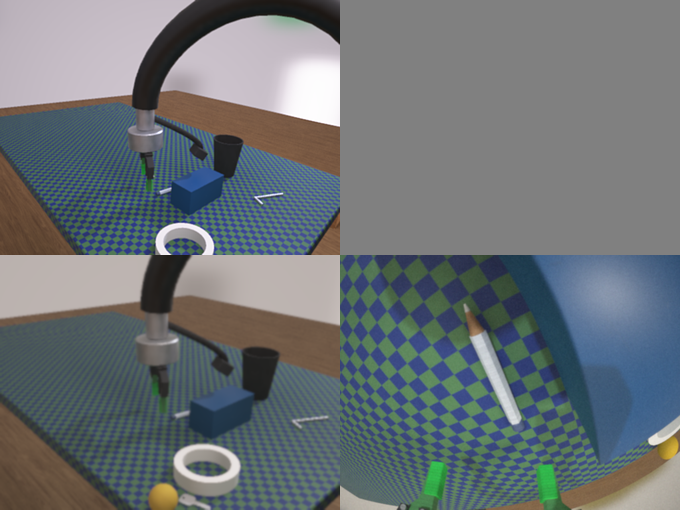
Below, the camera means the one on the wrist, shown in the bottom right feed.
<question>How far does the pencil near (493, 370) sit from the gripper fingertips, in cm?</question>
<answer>8 cm</answer>
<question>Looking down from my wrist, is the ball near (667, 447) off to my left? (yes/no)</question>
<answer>No</answer>
